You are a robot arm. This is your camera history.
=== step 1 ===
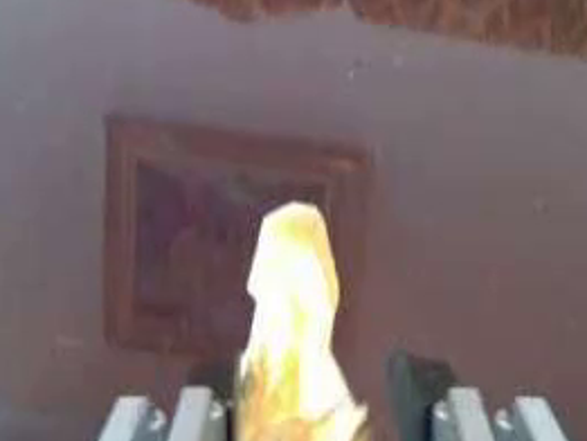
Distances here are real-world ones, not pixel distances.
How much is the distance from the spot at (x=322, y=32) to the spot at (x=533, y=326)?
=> approx. 0.247 m
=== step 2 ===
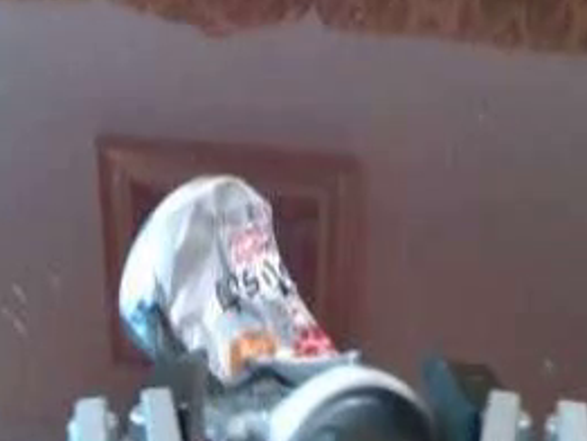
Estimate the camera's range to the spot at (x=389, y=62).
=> approx. 0.483 m
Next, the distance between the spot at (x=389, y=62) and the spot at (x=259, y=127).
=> approx. 0.116 m
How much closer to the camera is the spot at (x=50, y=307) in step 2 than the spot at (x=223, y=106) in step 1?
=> 0.103 m
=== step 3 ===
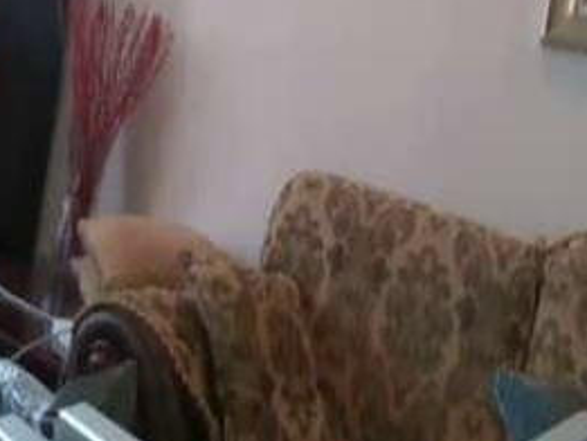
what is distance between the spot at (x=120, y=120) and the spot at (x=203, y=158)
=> approx. 0.316 m
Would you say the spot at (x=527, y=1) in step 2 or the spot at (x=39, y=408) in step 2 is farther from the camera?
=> the spot at (x=527, y=1) in step 2
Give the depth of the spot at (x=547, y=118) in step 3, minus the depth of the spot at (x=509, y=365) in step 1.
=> 1.802 m
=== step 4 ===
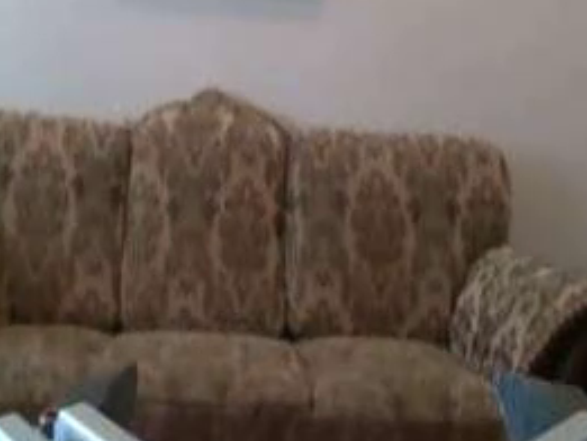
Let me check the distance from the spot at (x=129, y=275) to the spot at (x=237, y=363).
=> approx. 0.562 m
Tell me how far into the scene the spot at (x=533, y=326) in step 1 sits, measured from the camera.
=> approx. 0.299 m
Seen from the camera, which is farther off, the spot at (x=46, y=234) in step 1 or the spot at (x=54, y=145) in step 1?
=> the spot at (x=54, y=145) in step 1
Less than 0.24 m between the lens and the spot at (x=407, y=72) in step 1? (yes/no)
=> no
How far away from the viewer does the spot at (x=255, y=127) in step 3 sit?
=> approx. 2.470 m
